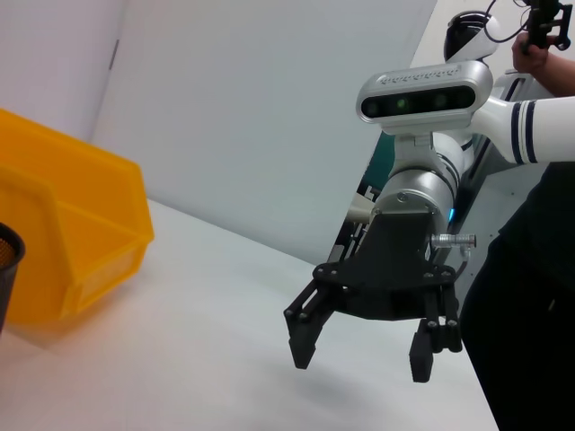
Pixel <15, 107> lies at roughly 62.3 cm from the camera.
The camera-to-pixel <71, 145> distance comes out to 50.0 cm.
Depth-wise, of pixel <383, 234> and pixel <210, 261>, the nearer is pixel <383, 234>.
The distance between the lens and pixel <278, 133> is 79.7 cm.
